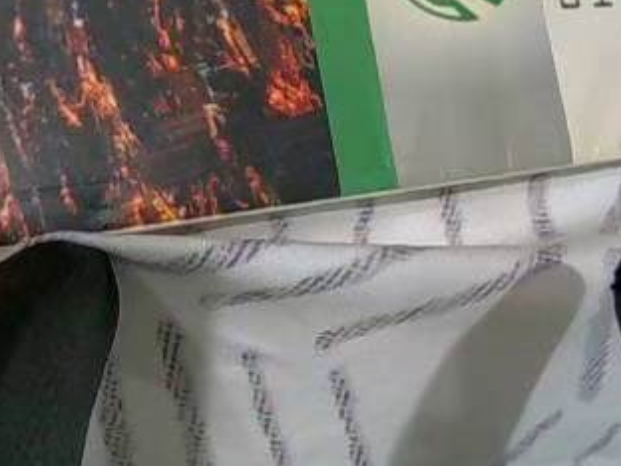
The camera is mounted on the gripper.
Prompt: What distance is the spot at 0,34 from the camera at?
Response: 9.9 centimetres

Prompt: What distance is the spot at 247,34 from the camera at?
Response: 10.6 centimetres

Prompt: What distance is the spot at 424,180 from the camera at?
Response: 11.2 centimetres

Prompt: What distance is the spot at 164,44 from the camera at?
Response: 10.5 centimetres

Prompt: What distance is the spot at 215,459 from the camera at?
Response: 11.6 centimetres

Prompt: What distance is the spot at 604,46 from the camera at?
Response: 11.6 centimetres

